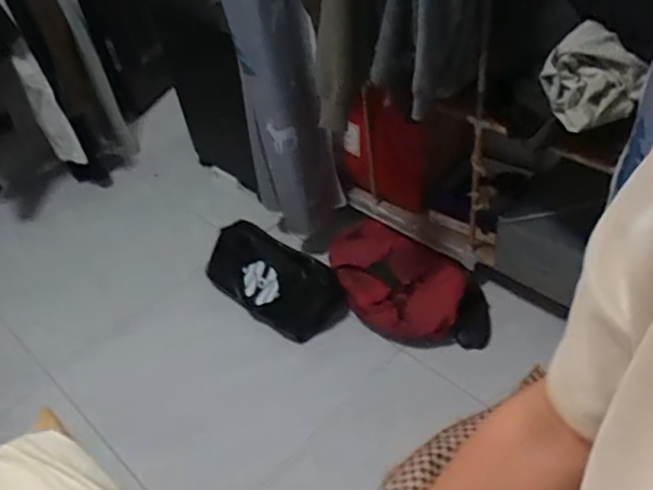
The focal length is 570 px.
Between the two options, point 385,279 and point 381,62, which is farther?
point 385,279

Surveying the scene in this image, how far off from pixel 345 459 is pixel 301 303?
19.39 inches

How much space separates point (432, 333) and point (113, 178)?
1.637 meters

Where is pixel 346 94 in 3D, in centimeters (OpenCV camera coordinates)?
(5.0, -37.0, 139.3)

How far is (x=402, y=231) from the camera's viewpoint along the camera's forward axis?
84.59 inches

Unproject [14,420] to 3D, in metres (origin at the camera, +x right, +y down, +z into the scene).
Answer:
(-0.964, 0.544, 1.753)

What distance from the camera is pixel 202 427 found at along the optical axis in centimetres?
173.2

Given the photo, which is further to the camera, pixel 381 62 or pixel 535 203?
pixel 535 203

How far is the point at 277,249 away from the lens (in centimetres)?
187.4

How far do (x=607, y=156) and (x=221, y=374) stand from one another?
1.309 metres

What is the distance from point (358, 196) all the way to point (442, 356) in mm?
676

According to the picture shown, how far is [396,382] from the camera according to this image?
170.1cm

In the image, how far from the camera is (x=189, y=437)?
1.696 m

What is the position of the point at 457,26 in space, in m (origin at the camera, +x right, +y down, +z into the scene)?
(0.279, -0.466, 1.209)

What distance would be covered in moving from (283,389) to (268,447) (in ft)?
0.704

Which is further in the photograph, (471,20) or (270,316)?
(270,316)

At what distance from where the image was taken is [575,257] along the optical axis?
1632 millimetres

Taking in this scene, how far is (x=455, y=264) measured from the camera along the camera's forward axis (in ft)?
6.347

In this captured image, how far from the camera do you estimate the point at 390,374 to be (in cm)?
172.0

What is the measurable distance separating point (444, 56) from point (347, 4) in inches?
10.29

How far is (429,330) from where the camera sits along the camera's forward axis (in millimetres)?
1775

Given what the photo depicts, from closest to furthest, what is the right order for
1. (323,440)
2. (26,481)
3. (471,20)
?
(26,481)
(471,20)
(323,440)

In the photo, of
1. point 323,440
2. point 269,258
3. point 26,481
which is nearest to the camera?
point 26,481
